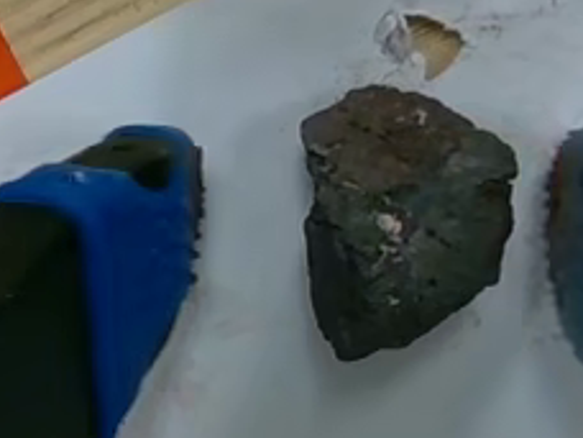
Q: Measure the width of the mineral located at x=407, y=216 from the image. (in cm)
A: Roughly 2.2cm.
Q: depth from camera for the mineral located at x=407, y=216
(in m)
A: Roughly 0.106m.
